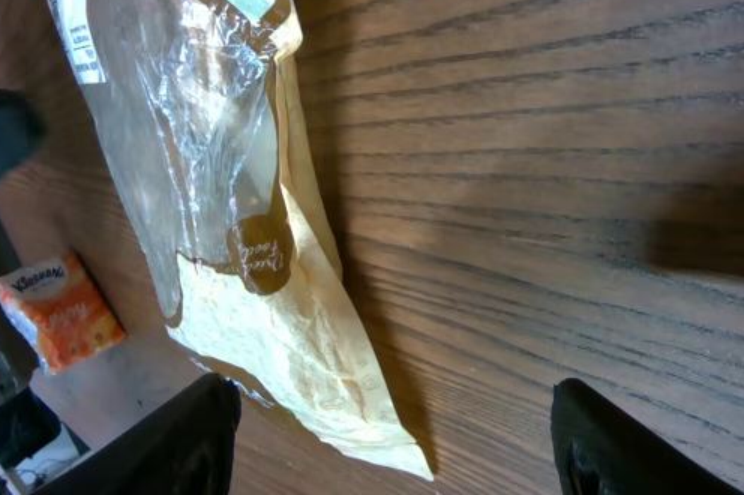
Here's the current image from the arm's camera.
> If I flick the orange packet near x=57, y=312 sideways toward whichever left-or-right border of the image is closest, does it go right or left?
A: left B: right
A: left
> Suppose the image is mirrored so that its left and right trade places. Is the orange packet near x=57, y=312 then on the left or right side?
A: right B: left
A: right
